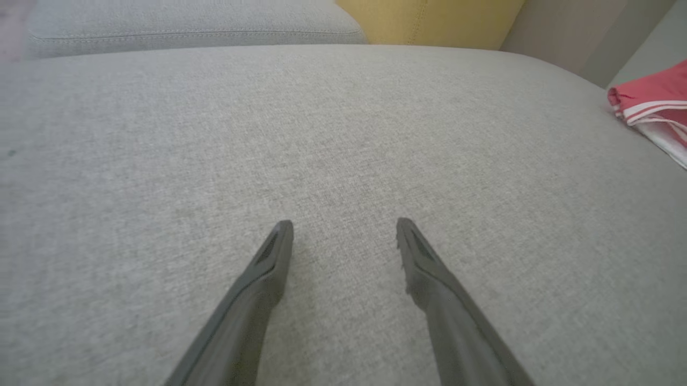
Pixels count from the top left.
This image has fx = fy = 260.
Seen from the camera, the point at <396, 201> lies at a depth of 0.139 meters.
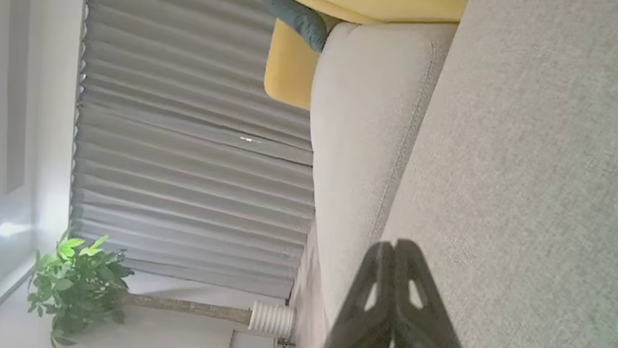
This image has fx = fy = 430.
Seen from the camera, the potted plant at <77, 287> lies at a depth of 3.325 meters.
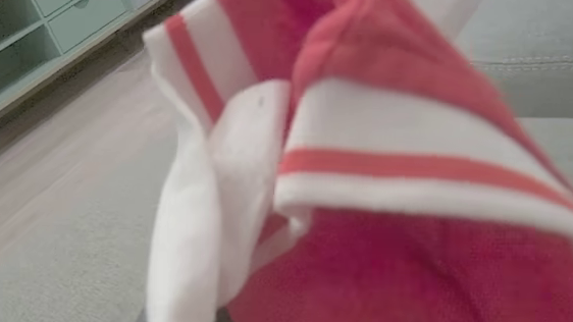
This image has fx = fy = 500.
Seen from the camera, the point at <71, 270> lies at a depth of 0.321 meters.
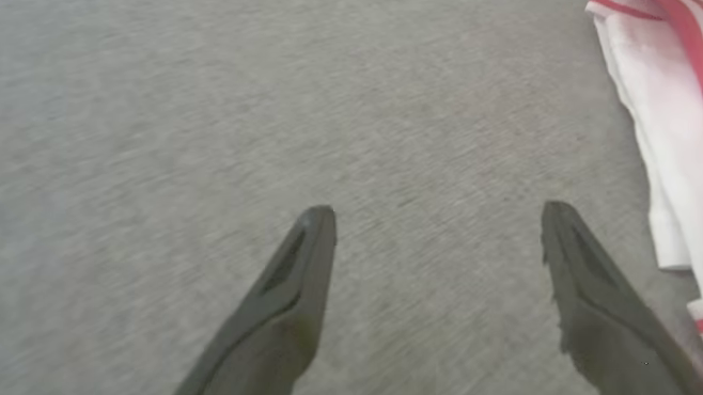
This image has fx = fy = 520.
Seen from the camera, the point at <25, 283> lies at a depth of 0.122 meters.
